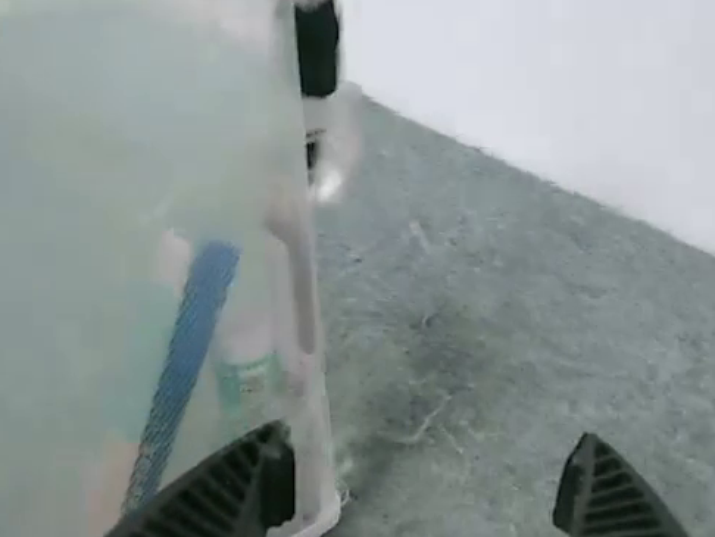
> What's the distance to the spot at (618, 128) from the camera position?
16.3 inches
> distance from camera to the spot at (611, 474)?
3.9 inches
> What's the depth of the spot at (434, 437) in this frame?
11.5 inches
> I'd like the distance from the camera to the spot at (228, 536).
4.1 inches
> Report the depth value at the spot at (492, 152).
17.8 inches
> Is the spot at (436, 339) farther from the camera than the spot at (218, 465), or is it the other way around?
the spot at (436, 339)
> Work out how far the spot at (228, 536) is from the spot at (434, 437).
7.8 inches
